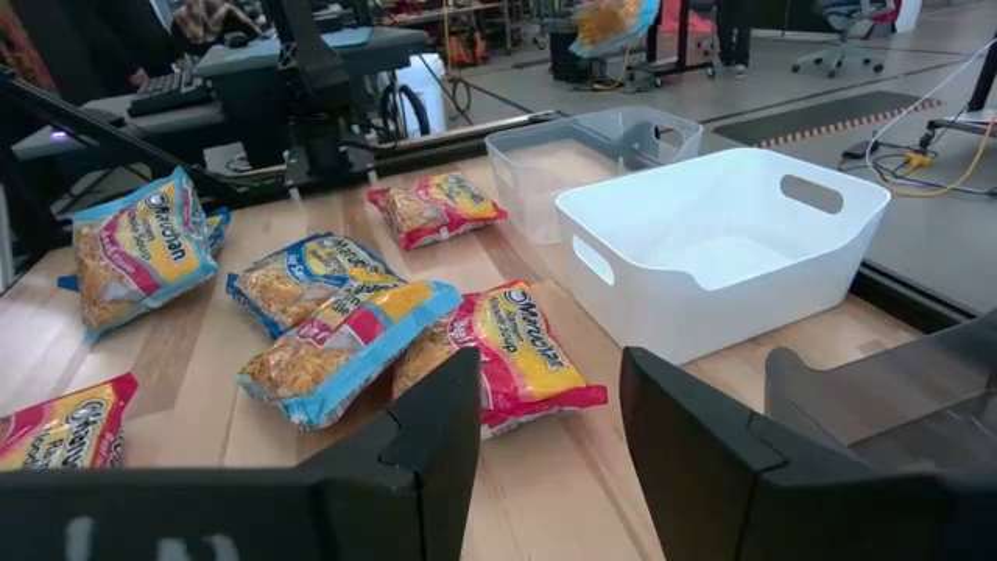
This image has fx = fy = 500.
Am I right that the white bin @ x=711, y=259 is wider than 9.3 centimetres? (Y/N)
Y
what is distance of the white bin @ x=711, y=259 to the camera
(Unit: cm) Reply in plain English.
In this image, the depth of the white bin @ x=711, y=259 is roughly 43.2 centimetres.
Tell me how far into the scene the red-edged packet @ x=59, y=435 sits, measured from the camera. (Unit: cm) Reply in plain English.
The distance between the lens and the red-edged packet @ x=59, y=435 is 28.5 centimetres.
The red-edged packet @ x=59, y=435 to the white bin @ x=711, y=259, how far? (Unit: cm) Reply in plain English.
The distance from the red-edged packet @ x=59, y=435 to the white bin @ x=711, y=259 is 47.0 centimetres.
